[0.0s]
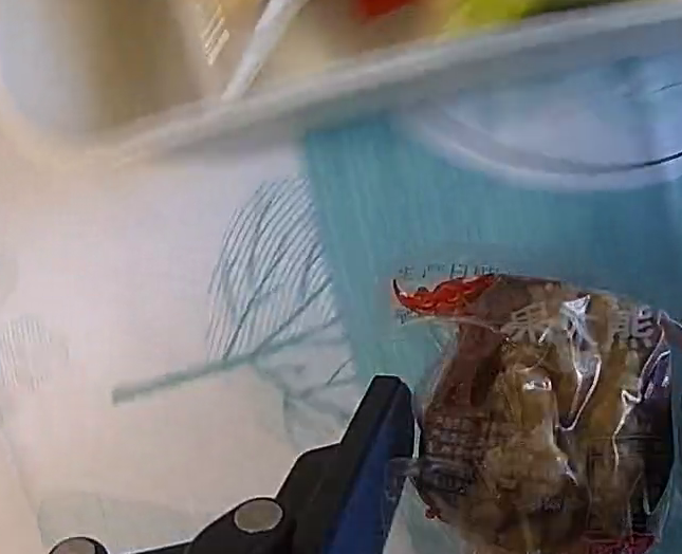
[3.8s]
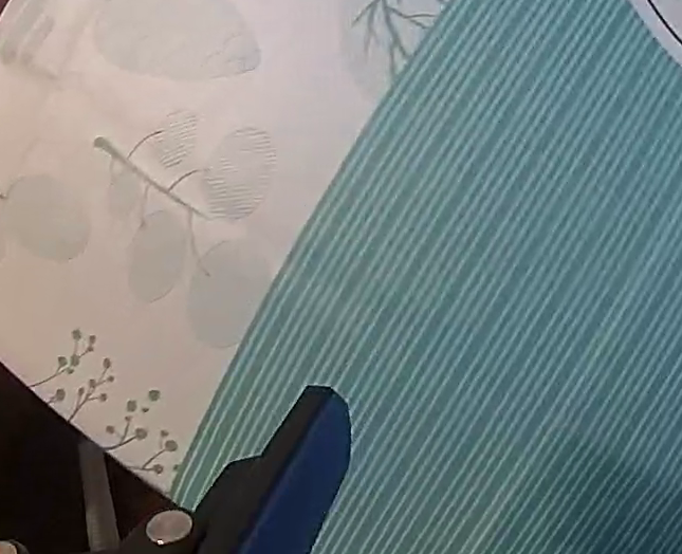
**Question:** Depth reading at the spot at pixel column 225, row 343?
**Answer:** 253 millimeters

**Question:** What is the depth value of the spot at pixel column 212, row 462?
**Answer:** 256 millimeters

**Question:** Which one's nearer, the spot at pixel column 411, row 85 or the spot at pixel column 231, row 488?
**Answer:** the spot at pixel column 231, row 488

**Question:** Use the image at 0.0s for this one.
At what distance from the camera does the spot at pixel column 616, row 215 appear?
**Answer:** 191 millimeters

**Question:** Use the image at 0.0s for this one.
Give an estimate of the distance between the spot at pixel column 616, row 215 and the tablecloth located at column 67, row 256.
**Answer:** 176 millimeters

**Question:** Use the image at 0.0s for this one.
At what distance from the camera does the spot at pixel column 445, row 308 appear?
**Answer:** 116 millimeters

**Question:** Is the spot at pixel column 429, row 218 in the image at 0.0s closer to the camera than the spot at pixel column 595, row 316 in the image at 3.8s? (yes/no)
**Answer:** yes

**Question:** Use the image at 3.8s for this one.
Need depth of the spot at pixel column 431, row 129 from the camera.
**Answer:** 234 millimeters

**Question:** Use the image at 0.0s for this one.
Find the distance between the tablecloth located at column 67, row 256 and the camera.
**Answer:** 196 millimeters

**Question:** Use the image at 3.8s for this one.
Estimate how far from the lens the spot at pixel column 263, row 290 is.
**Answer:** 249 millimeters

